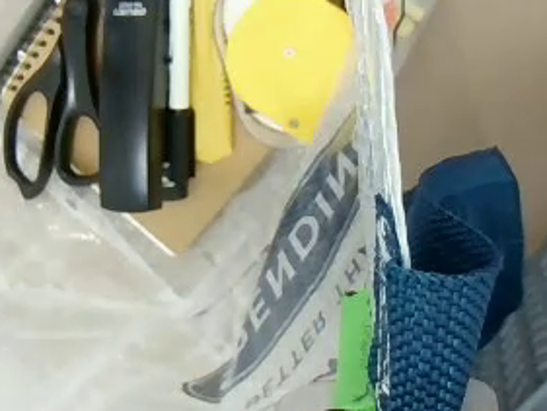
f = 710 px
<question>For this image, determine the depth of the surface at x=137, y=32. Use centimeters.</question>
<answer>31 centimeters</answer>
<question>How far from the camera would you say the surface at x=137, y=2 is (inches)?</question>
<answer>12 inches</answer>
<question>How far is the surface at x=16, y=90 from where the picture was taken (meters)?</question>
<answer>0.35 meters</answer>
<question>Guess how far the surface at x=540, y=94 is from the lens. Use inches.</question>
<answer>13 inches</answer>
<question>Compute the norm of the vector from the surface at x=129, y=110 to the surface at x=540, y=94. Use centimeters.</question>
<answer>20 centimeters</answer>
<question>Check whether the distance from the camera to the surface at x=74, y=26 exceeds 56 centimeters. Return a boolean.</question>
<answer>false</answer>
